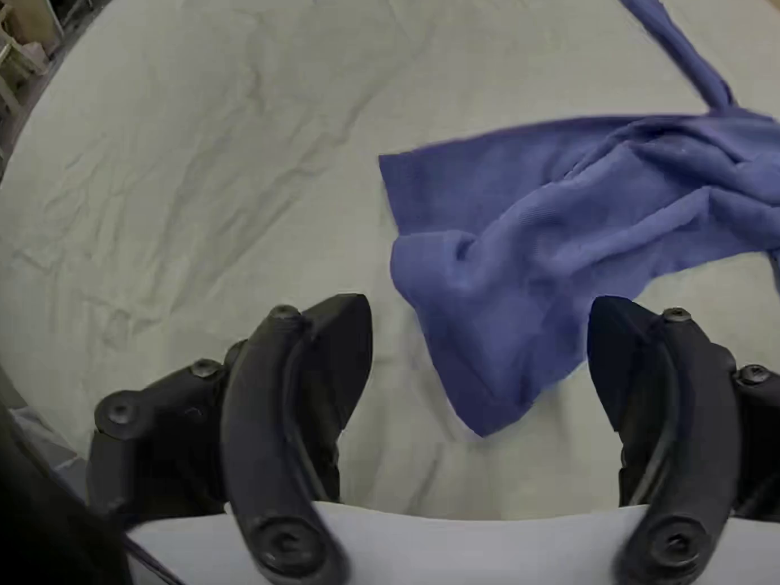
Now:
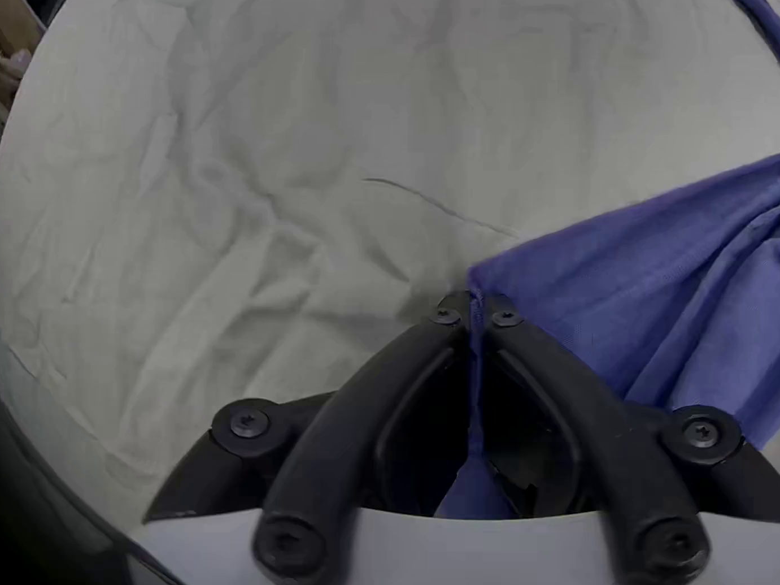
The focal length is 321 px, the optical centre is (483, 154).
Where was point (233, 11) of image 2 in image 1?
[293, 22]
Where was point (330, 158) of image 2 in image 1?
[364, 104]
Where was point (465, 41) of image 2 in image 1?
[446, 53]
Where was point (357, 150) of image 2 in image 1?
[380, 101]
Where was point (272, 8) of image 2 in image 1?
[323, 24]
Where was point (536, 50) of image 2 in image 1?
[489, 59]
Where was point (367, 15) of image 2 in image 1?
[388, 35]
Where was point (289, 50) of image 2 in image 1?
[337, 49]
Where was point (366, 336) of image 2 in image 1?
[376, 192]
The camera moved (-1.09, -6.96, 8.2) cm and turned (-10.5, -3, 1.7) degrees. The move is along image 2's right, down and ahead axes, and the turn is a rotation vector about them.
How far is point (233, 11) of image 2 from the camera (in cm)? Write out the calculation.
Match in image 1: (293, 22)
Lens distortion: too large to triangulate
Depth by eye: about 14.5 cm
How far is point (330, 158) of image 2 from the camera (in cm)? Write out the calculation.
Match in image 1: (364, 104)
Lens distortion: too large to triangulate
Depth by eye: about 11.7 cm
